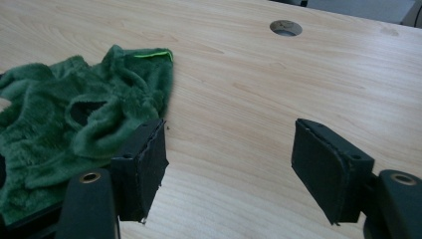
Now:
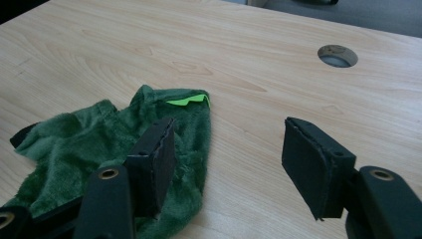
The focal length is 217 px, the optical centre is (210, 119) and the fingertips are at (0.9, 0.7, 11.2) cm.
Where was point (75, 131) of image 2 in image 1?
[48, 78]
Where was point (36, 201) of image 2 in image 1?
[11, 125]
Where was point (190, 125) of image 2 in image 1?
[154, 73]
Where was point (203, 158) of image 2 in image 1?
[164, 97]
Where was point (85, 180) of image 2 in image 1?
[57, 112]
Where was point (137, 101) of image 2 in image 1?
[108, 59]
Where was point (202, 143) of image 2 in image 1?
[164, 87]
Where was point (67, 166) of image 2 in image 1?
[40, 99]
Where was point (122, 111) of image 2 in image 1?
[94, 66]
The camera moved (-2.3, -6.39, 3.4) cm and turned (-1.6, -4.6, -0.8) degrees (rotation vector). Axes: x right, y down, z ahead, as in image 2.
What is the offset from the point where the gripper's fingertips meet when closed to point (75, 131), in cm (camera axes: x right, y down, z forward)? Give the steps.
Match in image 1: (48, 78)
Lens distortion: small
With the camera's turn undone = (48, 78) rotated by (1.6, 4.6, 0.8) degrees = (73, 72)
Disparity in y = 72 − 131 = -59 px
Pixels from centre = 72 − 119 = -47 px
Depth = (focal length × move down − pixels from centre × move ahead) ÷ disparity = (217 × (-6.39) − (-47) × 3.4) ÷ (-59) = (-1386.63 − (-159.8)) ÷ (-59) = -1226.83 ÷ (-59) = 20.8 cm
Right of the camera ≈ -13.1 cm
Down from the camera ≈ 1.2 cm
From the fingertips = (right, down, depth) − fingertips = (-13.1, 1.2, 20.8) − (0.9, 0.7, 11.2) = (-14.0, 0.5, 9.6) cm
Would the fingertips close on that exact spot? no
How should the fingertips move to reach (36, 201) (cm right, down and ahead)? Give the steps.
Match in image 1: (11, 125)
Lens distortion: small
With the camera's turn undone = (11, 125) rotated by (1.6, 4.6, 0.8) degrees = (41, 116)
Disparity in y = 116 − 201 = -85 px
Pixels from centre = 116 − 119 = -3 px
Depth = (focal length × move down − pixels from centre × move ahead) ÷ disparity = (217 × (-6.39) − (-3) × 3.4) ÷ (-85) = (-1386.63 − (-10.2)) ÷ (-85) = -1376.43 ÷ (-85) = 16.2 cm
Right of the camera ≈ -13.2 cm
Down from the camera ≈ 6.2 cm
From the fingertips = (right, down, depth) − fingertips = (-13.2, 6.2, 16.2) − (0.9, 0.7, 11.2) = (-14.1, 5.5, 5.0) cm
Would the fingertips close on that exact spot? no
